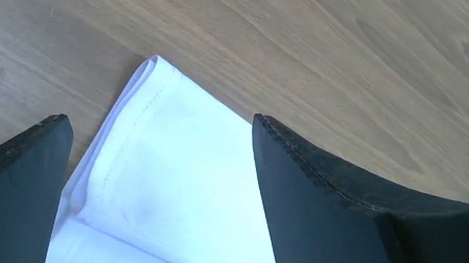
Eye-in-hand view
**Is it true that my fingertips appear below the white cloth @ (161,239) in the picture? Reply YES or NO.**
NO

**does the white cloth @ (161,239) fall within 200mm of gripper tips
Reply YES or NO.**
YES

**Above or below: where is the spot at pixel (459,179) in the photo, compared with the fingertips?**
below

